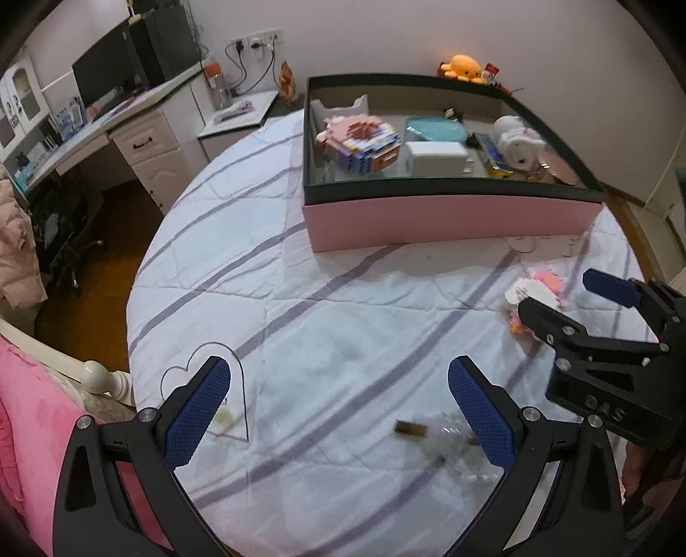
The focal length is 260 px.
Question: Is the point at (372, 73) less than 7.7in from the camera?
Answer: No

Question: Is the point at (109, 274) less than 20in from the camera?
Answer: No

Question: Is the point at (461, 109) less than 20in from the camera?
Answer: Yes

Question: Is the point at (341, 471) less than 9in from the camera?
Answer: Yes

